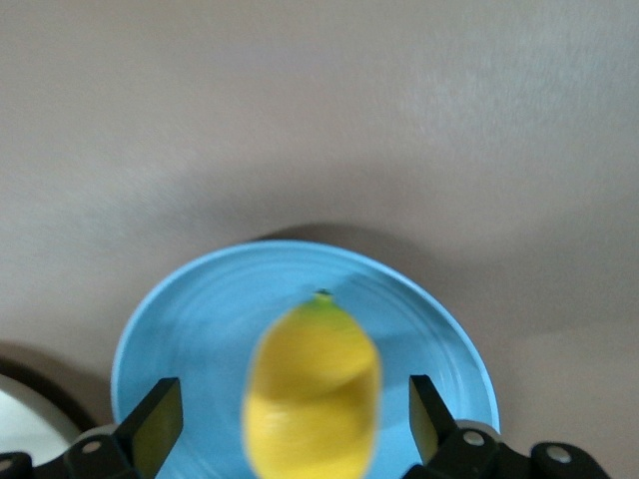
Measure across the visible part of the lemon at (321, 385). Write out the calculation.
True size ~ 6.1 cm
Edge pixels: (247, 385), (380, 385)
Apparent size = 380 - 247 = 133 px
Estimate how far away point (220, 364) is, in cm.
22.2
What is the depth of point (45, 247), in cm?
23.2
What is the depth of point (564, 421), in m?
0.205
